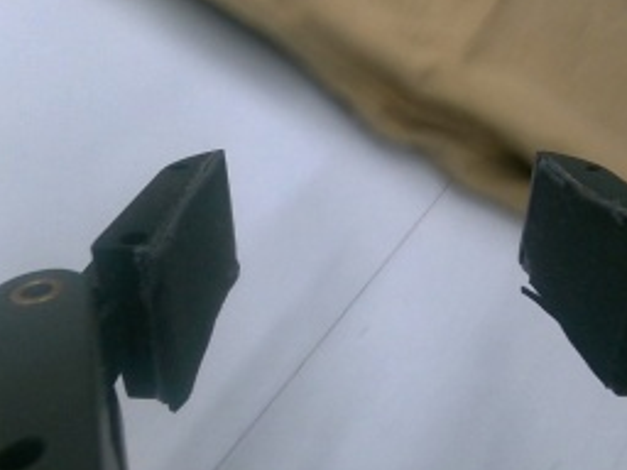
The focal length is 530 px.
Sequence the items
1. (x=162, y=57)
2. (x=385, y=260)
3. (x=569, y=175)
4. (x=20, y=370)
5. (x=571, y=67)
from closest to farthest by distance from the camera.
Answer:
(x=20, y=370), (x=569, y=175), (x=385, y=260), (x=162, y=57), (x=571, y=67)

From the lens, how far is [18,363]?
6.4 centimetres

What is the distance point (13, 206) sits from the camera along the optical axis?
0.165 m

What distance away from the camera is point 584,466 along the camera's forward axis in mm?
151

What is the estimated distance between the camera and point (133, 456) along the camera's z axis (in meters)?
0.138

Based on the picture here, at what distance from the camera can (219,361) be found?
152 mm

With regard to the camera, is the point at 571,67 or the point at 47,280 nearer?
the point at 47,280

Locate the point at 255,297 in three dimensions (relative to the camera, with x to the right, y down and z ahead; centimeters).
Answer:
(-1.7, 1.9, 16.2)

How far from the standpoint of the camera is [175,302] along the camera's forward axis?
84 millimetres

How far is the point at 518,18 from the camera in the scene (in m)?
0.234

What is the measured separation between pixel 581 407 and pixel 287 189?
0.117m

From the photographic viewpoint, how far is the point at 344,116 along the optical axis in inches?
7.88

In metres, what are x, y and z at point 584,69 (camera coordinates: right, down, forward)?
(0.118, -0.072, 0.226)

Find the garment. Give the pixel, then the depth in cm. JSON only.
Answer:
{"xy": [581, 59], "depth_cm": 22.8}

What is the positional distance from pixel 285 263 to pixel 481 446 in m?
0.080

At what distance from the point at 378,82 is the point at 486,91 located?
4.6cm

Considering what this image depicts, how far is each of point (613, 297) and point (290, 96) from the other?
14.4cm

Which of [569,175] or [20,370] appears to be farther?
[569,175]
